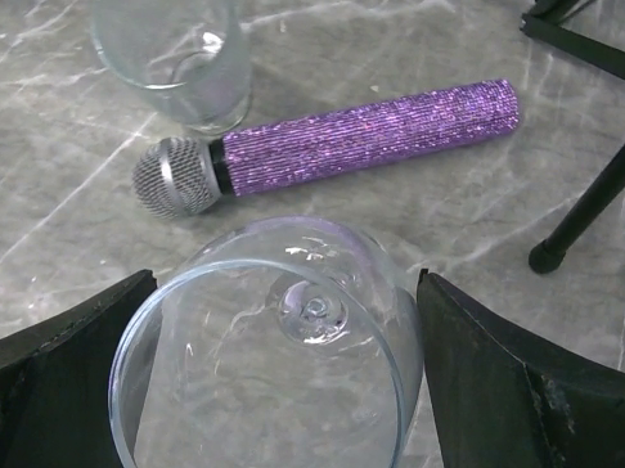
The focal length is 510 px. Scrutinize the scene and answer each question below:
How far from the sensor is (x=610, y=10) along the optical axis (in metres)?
0.35

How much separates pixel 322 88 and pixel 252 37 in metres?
0.06

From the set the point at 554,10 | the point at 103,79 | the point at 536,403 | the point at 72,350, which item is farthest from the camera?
the point at 103,79

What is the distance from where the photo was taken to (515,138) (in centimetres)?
34.4

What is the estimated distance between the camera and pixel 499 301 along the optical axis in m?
0.34

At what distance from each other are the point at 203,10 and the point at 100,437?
0.22 m

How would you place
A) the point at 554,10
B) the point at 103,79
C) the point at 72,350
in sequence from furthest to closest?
the point at 103,79
the point at 554,10
the point at 72,350

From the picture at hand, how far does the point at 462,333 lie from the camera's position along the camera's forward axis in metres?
0.10

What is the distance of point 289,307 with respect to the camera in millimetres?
149

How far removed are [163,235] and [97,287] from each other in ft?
0.18

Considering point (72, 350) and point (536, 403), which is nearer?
point (536, 403)

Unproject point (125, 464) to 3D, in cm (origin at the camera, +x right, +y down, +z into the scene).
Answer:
(-4.4, 5.4, 11.9)

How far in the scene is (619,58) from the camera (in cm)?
22.8

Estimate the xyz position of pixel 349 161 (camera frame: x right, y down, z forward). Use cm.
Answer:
(2.2, -4.5, 31.1)

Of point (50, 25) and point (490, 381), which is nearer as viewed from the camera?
point (490, 381)

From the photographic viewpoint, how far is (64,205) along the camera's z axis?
0.34 m

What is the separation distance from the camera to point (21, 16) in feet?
1.13

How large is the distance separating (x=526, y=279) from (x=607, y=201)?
9.3 cm

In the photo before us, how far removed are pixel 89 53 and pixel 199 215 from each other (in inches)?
5.43

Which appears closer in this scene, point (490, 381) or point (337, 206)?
point (490, 381)

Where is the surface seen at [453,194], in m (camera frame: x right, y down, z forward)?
(0.095, -0.027, 0.342)

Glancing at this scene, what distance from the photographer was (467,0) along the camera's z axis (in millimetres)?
347

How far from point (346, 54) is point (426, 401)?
0.785ft
